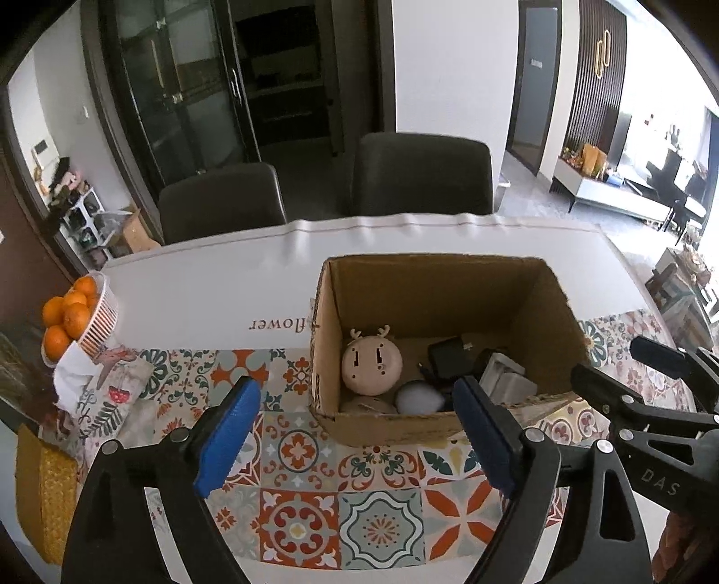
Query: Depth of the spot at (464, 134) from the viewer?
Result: It's about 113.3 cm away.
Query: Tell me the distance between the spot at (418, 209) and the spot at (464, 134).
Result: I get 83.3 cm.
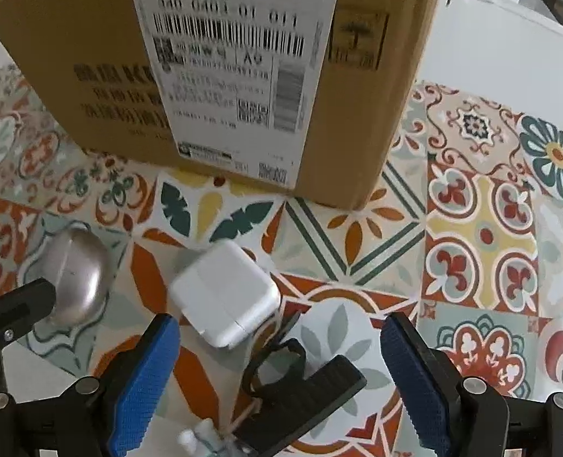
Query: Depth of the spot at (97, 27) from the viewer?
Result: It's about 11.2 cm away.
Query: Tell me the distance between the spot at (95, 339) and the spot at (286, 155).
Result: I get 16.0 cm.
